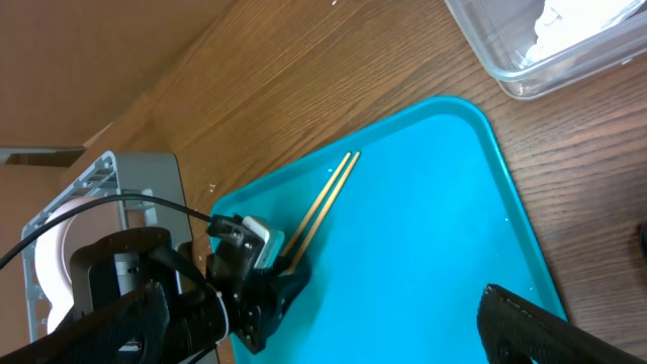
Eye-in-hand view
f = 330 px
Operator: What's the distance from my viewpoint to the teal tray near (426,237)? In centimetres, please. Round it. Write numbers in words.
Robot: thirty-three centimetres
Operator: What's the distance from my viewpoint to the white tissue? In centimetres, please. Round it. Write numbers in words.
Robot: twenty-four centimetres
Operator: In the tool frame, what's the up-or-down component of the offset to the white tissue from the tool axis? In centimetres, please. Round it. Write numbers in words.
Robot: up: eight centimetres
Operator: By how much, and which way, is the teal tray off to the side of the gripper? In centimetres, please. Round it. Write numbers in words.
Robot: right: eleven centimetres
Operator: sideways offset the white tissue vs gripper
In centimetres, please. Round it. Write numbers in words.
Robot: right: nineteen centimetres
